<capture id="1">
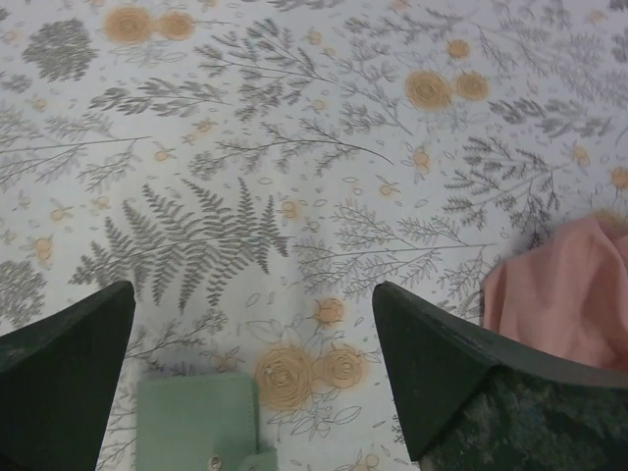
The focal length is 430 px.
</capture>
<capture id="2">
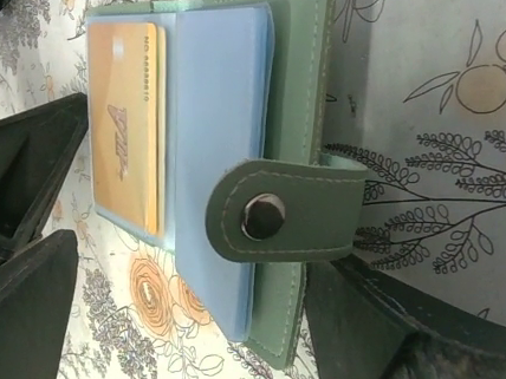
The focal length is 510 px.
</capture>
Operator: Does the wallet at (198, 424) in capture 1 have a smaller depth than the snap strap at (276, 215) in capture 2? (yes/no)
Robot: no
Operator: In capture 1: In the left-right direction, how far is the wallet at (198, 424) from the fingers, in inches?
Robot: 1.4 inches to the left
